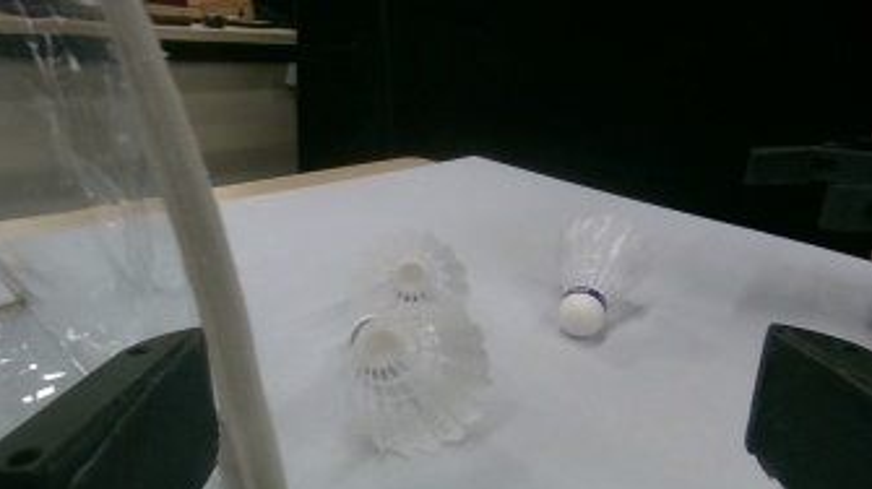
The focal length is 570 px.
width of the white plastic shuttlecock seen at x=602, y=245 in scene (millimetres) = 54
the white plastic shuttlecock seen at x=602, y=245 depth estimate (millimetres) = 346
